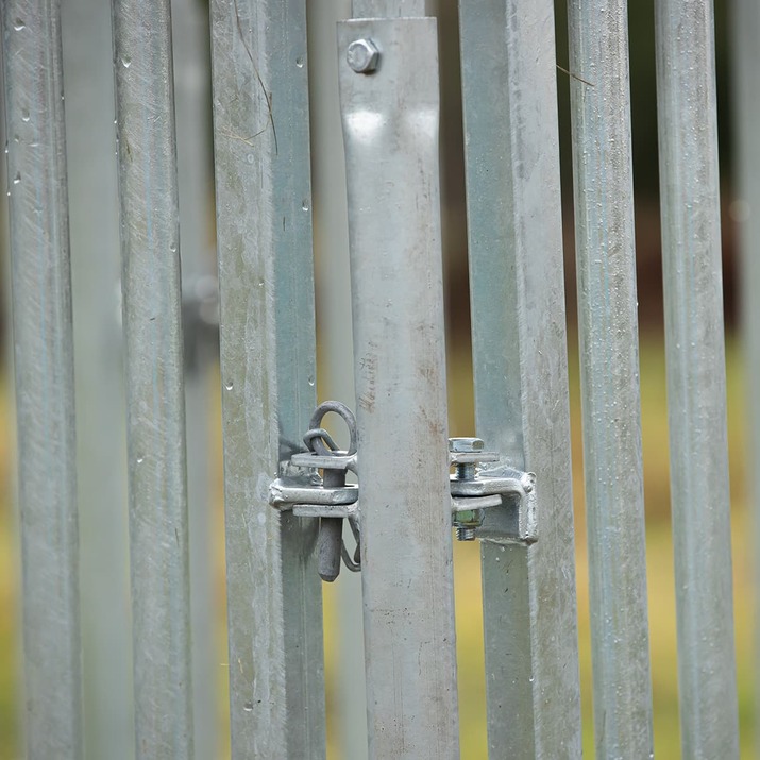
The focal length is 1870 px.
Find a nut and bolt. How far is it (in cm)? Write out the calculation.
Location: (466, 474)
Edges: (465, 438), (468, 540)
Size in the image = √((468 − 465)² + (540 − 438)²) = 102 px
True size ≈ 5.7 cm
Distance = focal length × true size / size in the image = 1870 × 5.7 / 102 = 104.5 cm
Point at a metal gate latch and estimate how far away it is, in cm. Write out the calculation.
Location: (345, 496)
Edges: (271, 486), (535, 501)
Size in the image = √((535 − 271)² + (501 − 486)²) = 264 px
True size ≈ 14.7 cm
Distance = focal length × true size / size in the image = 1870 × 14.7 / 264 = 104.1 cm
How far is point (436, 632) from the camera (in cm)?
99.7
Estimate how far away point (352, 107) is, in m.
0.98
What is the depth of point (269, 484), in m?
1.05
